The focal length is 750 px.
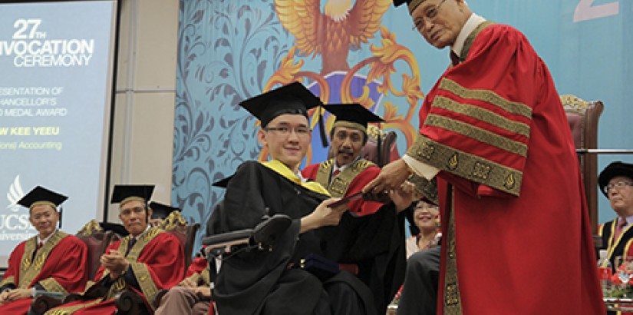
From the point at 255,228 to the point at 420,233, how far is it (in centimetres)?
274

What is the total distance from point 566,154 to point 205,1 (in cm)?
626

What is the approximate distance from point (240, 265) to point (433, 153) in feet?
3.11

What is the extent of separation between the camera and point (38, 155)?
27.9 feet

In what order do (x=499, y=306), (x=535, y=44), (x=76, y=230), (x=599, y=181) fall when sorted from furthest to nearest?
1. (x=76, y=230)
2. (x=535, y=44)
3. (x=599, y=181)
4. (x=499, y=306)

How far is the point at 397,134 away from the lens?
7461 millimetres

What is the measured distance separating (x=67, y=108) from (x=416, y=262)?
6.03 metres

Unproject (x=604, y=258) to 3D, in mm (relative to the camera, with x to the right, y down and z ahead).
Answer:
(1492, 523, 3891)

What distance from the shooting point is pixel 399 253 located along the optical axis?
10.7ft

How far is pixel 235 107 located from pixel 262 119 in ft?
15.3

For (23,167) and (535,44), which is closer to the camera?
(535,44)

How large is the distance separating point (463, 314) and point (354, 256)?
27.6 inches

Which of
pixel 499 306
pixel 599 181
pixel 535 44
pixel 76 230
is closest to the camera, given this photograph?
pixel 499 306

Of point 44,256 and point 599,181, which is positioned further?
point 44,256

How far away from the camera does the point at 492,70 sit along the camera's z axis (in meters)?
2.69

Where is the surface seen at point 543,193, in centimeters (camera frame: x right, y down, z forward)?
(80, 12, 263)

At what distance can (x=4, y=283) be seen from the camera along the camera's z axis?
23.2ft

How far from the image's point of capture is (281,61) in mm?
7984

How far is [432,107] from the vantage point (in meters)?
2.71

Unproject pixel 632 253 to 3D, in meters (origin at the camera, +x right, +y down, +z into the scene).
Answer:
(2.17, 0.65, 5.14)

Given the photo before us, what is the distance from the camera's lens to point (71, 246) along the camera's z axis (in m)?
6.92

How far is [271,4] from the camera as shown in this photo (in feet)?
26.4

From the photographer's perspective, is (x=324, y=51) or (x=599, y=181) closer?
(x=599, y=181)
